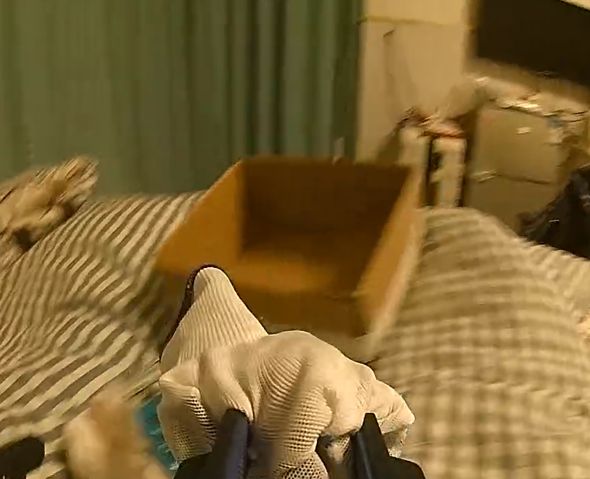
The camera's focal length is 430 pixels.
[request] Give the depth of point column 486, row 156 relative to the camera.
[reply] 171 cm.
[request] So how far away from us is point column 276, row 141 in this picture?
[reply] 235 cm.
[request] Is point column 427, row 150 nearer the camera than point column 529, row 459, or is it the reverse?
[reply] Point column 529, row 459.
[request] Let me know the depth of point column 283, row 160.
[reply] 50 cm.
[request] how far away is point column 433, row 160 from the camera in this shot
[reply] 173 cm.
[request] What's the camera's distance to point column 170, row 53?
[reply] 202 cm.
